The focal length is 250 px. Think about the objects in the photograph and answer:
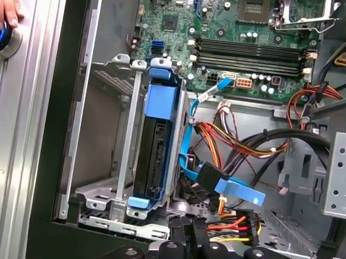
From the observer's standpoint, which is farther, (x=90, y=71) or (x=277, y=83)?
(x=277, y=83)

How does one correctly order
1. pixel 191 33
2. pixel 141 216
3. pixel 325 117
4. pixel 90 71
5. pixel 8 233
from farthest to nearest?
pixel 8 233 → pixel 191 33 → pixel 325 117 → pixel 90 71 → pixel 141 216

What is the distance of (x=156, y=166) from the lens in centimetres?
20.2

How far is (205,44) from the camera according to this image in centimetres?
33.6

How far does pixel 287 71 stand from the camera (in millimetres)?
321

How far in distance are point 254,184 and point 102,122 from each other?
21.2 cm

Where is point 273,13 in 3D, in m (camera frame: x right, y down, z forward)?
(0.133, -0.153, 0.332)

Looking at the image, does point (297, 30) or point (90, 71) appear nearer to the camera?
point (90, 71)

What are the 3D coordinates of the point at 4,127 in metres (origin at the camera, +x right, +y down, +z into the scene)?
(-0.269, -0.003, 0.388)

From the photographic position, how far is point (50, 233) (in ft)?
0.616

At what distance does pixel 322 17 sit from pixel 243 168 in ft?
0.686

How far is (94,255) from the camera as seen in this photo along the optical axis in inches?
7.21

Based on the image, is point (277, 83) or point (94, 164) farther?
point (277, 83)

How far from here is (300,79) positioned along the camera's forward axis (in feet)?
1.062

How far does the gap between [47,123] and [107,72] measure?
0.248ft

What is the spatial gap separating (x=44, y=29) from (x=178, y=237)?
0.397 metres

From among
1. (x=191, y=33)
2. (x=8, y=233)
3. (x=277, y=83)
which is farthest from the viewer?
(x=8, y=233)

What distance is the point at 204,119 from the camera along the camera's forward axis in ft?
1.141

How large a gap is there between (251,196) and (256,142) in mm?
151

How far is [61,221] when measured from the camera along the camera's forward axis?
19.1 centimetres

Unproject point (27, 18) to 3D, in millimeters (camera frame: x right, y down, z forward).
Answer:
(-234, -178, 396)

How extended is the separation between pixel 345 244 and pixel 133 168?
179 mm

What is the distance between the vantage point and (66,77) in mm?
195
